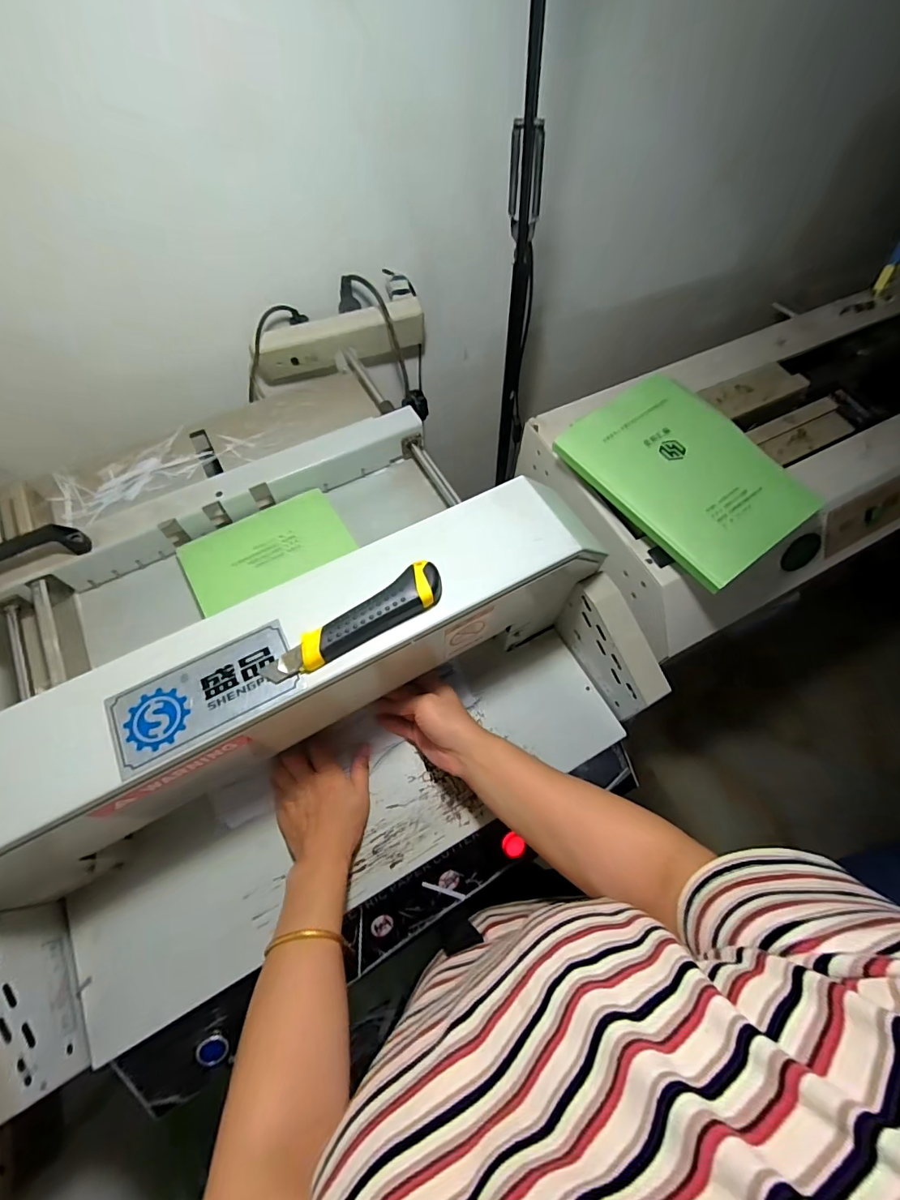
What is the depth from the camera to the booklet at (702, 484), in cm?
62.7
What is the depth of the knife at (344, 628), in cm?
38.3
